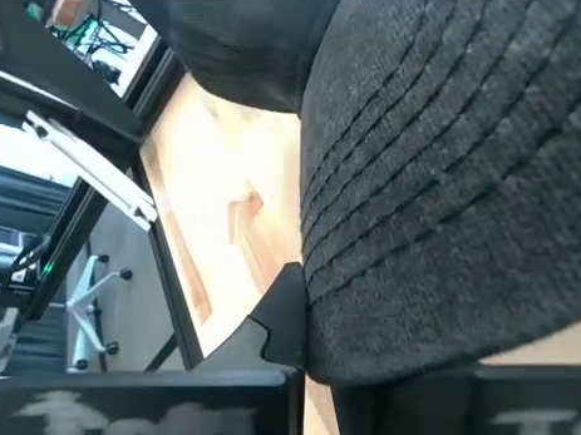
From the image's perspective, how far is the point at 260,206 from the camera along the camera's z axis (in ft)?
0.858

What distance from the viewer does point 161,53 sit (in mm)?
414

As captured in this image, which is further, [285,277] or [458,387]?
[285,277]

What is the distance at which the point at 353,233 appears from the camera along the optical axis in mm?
74

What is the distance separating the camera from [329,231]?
81mm

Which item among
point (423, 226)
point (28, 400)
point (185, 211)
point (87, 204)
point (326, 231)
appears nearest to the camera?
point (28, 400)

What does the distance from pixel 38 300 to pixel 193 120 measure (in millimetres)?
324

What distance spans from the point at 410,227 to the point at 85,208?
1.544 ft

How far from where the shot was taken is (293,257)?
22.6 centimetres

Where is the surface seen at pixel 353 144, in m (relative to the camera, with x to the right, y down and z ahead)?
(0.012, -0.014, 0.078)

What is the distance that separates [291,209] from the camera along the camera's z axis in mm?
238

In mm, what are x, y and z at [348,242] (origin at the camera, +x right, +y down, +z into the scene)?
(11, 5, 75)

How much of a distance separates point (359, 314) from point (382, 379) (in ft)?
0.039

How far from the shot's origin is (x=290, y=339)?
0.066m

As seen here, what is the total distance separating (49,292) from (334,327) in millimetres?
528

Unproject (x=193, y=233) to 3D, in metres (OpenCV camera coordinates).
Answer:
(-0.074, 0.012, 0.310)

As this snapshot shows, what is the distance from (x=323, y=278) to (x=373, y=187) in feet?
0.072

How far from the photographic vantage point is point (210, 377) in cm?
3.4

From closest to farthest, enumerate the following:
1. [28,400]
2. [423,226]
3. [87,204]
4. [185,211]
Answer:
1. [28,400]
2. [423,226]
3. [185,211]
4. [87,204]

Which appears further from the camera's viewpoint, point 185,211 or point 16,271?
point 16,271

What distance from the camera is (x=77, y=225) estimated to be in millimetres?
468

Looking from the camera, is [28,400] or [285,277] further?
[285,277]
